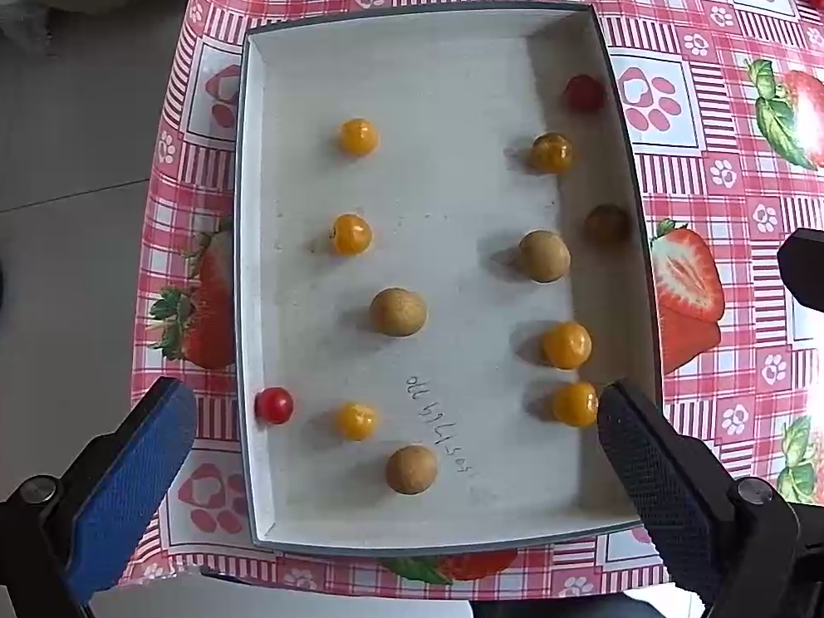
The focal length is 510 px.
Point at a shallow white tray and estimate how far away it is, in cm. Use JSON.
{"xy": [458, 88], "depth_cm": 29.5}
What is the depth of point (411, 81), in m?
0.299
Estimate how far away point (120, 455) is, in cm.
7.7
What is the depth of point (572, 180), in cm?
27.8
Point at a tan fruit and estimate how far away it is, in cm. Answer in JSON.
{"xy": [546, 260], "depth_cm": 24.7}
